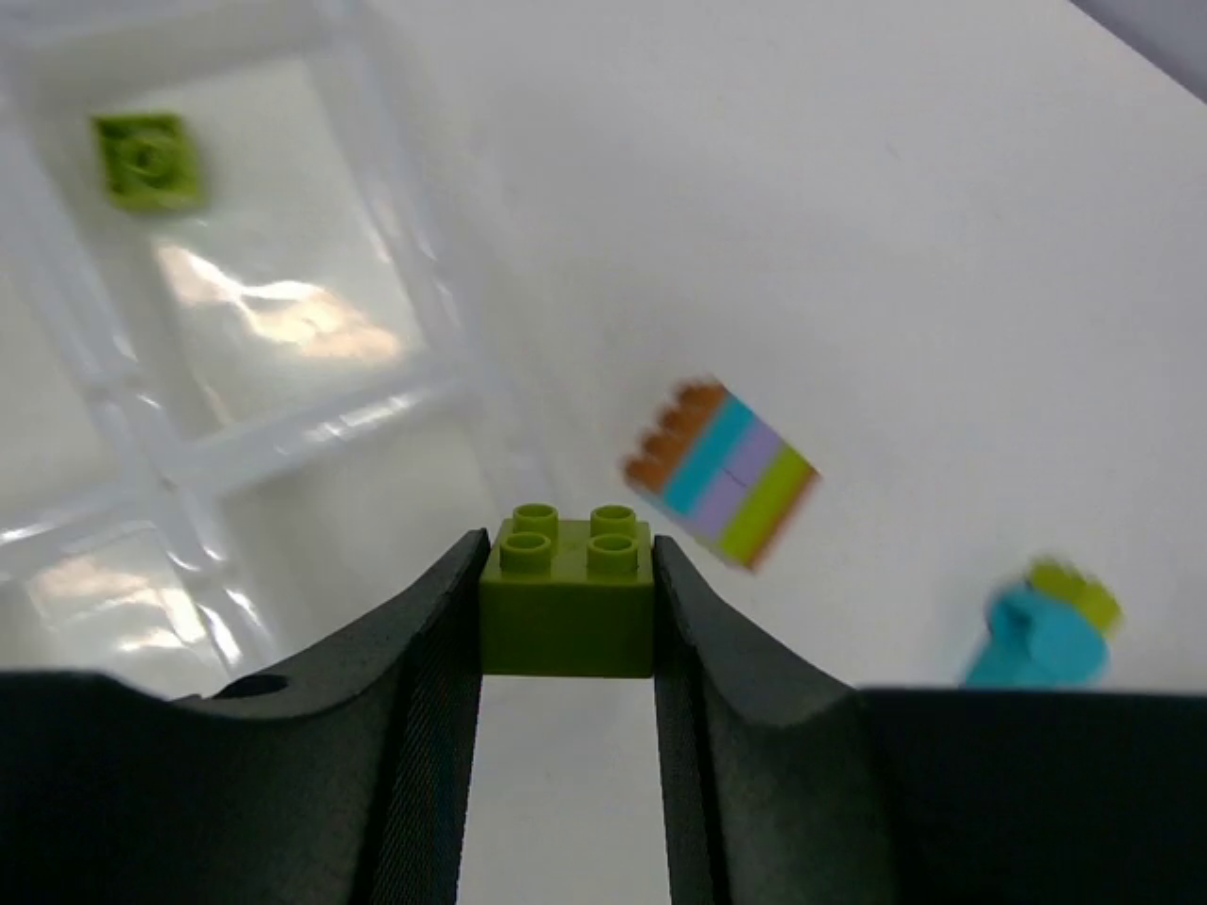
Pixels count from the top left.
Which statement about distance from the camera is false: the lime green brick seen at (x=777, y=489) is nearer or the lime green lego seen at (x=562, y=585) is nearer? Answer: the lime green brick is nearer
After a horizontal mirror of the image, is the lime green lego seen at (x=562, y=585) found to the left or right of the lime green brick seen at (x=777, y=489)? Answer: right
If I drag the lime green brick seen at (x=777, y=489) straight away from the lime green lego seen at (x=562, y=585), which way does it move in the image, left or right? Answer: right
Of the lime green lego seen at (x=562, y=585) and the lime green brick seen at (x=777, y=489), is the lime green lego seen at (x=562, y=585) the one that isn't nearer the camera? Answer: no
